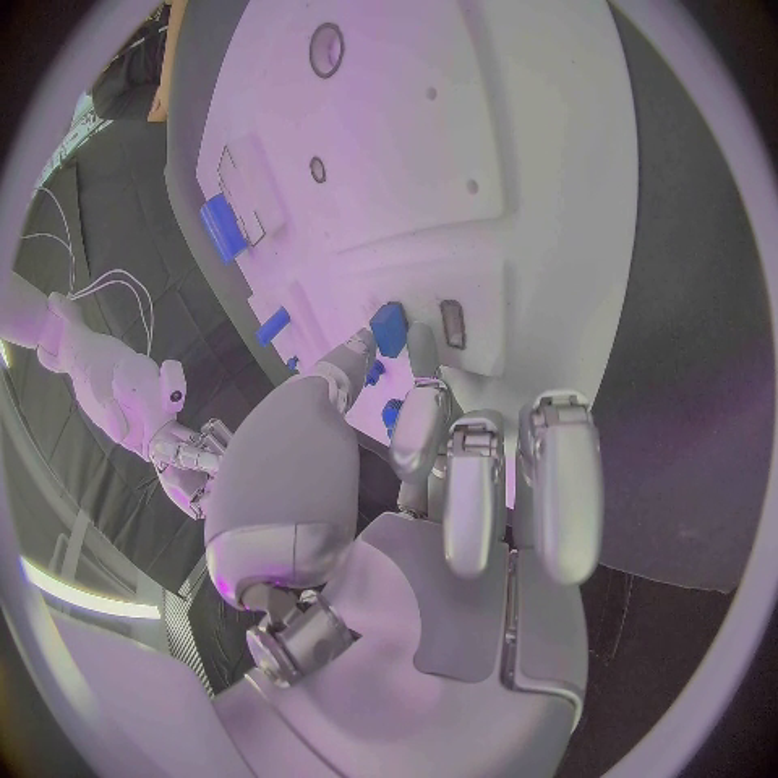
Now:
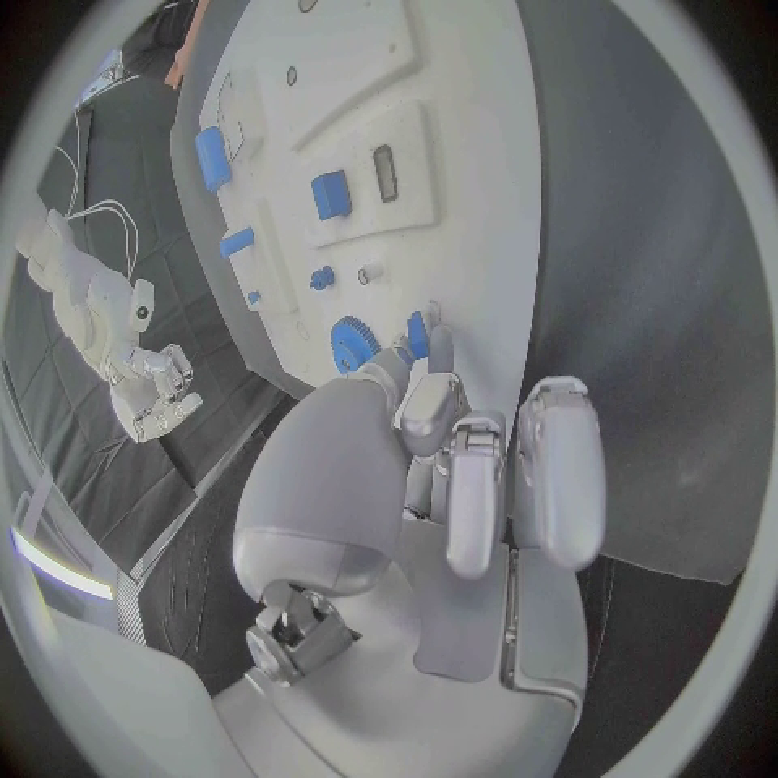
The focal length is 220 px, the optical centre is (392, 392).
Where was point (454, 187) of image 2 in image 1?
[525, 348]
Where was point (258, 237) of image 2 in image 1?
[293, 316]
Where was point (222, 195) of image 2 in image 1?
[242, 263]
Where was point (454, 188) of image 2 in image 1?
[525, 349]
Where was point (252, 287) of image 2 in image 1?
[288, 351]
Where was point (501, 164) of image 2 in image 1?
[575, 343]
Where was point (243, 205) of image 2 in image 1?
[269, 277]
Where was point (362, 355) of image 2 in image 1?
hidden
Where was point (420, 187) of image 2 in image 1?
[493, 349]
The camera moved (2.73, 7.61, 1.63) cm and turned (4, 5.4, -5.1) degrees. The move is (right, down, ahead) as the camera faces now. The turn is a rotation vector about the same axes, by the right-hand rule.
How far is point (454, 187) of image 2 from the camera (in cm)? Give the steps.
Same point in image 1: (525, 348)
Lens distortion: too large to triangulate
Depth ≈ 8.8 cm
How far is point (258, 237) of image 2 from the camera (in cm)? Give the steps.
Same point in image 1: (293, 316)
Lens distortion: too large to triangulate
Depth ≈ 18.6 cm
